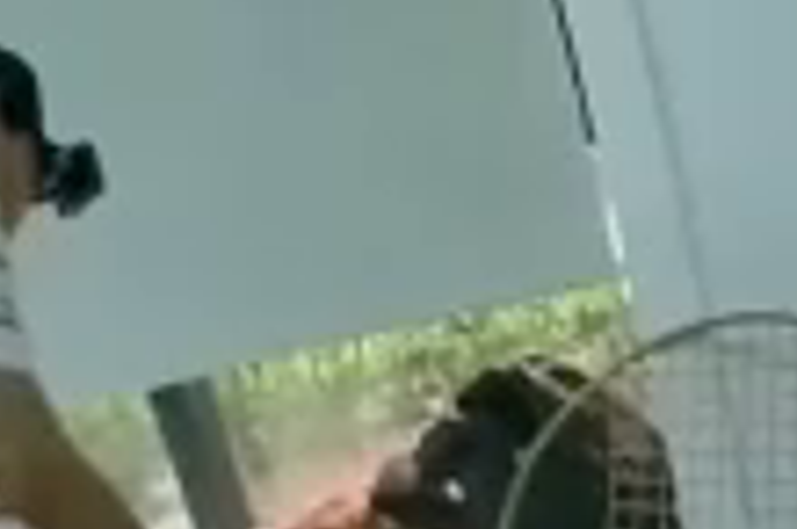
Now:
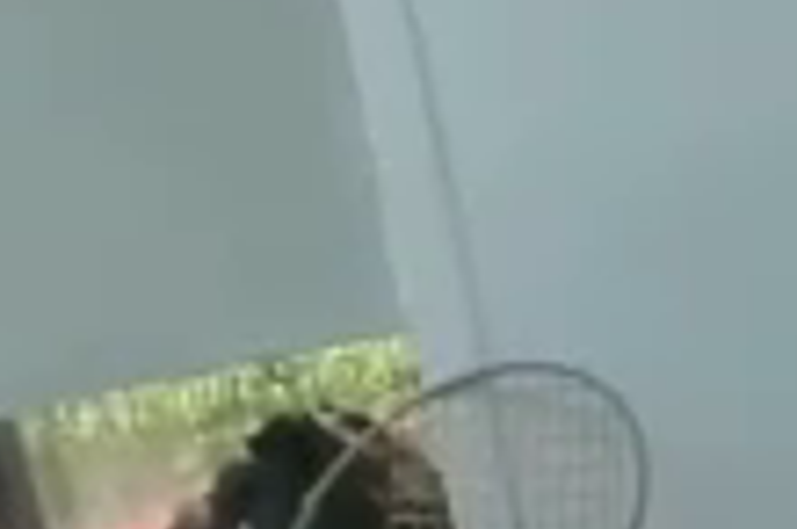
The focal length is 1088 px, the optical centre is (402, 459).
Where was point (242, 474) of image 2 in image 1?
[451, 431]
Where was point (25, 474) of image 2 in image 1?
[219, 433]
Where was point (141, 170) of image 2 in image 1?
[338, 121]
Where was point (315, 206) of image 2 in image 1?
[522, 152]
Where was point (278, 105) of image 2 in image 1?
[481, 47]
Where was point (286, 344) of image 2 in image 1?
[486, 296]
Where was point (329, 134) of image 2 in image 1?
[535, 76]
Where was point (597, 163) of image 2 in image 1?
out of view
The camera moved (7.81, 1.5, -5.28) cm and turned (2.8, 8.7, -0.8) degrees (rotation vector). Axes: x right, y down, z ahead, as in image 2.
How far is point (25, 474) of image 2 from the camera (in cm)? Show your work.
Match in image 1: (219, 433)
Lens distortion: too large to triangulate
Depth by eye ~ 201.4 cm
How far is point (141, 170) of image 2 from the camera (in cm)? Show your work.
Match in image 1: (338, 121)
Lens distortion: too large to triangulate
Depth by eye ~ 173.9 cm
